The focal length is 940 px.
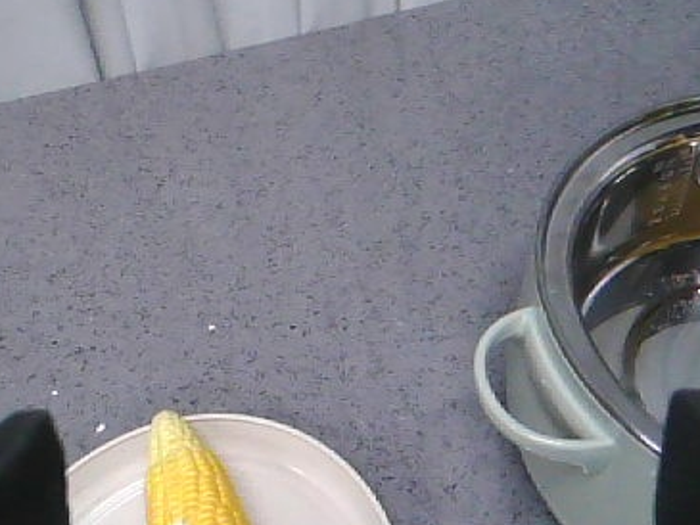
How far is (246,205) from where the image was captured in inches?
24.73

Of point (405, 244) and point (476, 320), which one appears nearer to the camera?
point (476, 320)

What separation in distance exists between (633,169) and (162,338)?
0.926 ft

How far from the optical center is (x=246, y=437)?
49.2 centimetres

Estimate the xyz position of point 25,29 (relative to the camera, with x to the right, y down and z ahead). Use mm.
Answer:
(-227, -164, 668)

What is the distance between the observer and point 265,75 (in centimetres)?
71.5

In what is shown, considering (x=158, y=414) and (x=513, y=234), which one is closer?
(x=158, y=414)

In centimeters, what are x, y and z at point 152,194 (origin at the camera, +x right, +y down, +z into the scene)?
(-13.2, -4.6, 63.8)

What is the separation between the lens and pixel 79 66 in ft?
2.318

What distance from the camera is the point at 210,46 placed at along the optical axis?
72.8 centimetres

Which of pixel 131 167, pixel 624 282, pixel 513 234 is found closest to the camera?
pixel 624 282

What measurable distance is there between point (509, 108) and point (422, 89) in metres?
0.066

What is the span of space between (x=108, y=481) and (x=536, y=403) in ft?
0.714

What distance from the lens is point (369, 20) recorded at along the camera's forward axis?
0.754 meters

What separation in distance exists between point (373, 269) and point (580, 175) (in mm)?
176

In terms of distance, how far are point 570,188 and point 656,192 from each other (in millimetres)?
64

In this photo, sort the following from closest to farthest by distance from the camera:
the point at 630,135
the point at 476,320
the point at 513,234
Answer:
the point at 630,135
the point at 476,320
the point at 513,234

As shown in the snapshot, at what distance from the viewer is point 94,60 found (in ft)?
2.336

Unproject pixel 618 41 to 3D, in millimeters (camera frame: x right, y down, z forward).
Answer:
(205, -170, 724)

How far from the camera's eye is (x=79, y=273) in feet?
1.956

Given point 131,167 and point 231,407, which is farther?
point 131,167

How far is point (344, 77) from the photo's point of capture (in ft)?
2.329

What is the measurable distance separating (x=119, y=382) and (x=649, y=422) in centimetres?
30.1
